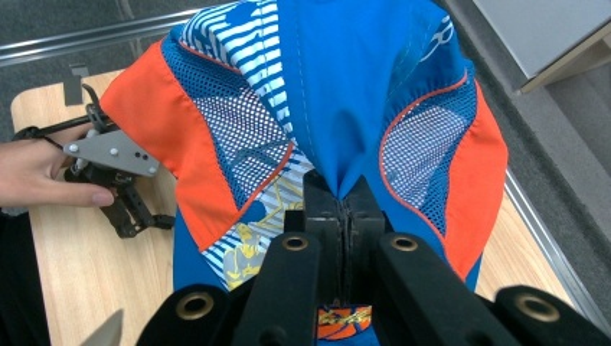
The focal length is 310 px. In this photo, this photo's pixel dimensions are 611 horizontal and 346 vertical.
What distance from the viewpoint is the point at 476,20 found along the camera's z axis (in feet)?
4.590

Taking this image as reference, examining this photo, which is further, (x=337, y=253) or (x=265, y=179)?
(x=265, y=179)

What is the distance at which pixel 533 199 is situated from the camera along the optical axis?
117.3cm

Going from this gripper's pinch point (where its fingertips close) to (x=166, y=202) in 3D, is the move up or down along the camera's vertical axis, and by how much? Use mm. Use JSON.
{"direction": "down", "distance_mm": 31}

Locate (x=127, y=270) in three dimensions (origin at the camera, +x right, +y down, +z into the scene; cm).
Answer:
(-20.3, 11.2, 35.7)

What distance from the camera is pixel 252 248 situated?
0.126 m

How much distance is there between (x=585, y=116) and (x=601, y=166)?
0.239m

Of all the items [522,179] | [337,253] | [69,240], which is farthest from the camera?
[522,179]

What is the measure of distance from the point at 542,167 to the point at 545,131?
175 mm

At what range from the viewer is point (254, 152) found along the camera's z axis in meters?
0.123

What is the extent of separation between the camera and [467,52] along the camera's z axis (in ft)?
4.645

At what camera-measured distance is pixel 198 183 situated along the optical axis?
133 millimetres

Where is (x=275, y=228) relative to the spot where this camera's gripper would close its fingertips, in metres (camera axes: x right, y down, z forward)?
(-0.020, 0.015, 0.011)

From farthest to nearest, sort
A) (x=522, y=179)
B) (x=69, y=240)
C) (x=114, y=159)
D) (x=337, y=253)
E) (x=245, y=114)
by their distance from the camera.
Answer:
(x=522, y=179) → (x=69, y=240) → (x=114, y=159) → (x=245, y=114) → (x=337, y=253)

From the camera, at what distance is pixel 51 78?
3.666 ft

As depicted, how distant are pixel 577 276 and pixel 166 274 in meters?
1.340

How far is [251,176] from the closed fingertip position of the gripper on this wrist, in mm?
33

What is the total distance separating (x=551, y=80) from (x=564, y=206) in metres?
0.547

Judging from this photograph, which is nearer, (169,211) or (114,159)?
(114,159)

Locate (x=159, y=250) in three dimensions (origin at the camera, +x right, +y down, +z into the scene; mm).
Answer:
(-172, 92, 369)

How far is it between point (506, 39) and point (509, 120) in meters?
0.344

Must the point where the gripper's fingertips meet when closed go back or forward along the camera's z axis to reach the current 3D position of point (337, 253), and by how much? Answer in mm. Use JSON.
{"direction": "back", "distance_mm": 31}

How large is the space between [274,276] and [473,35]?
1690 millimetres

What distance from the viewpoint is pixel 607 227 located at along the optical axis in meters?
1.174

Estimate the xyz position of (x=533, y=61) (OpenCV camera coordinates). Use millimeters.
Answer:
(912, -444, 1238)

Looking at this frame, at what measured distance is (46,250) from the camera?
1.159 ft
